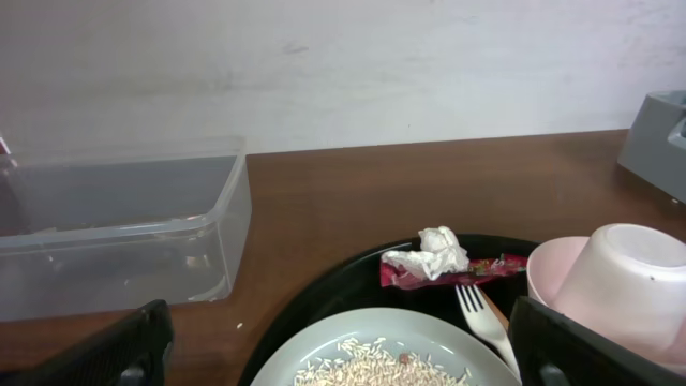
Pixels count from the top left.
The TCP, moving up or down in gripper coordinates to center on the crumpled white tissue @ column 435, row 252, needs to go 12 centimeters down.
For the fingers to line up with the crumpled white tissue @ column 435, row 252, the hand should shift 8 centimeters right.
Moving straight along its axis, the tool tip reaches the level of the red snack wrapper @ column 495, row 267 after 18 centimeters.
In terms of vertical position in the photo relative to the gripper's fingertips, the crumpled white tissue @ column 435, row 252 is further up.
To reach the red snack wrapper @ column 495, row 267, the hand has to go right.
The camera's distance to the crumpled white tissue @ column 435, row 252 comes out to 32 centimeters.
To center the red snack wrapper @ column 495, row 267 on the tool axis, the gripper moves 14 centimeters right and 12 centimeters down.
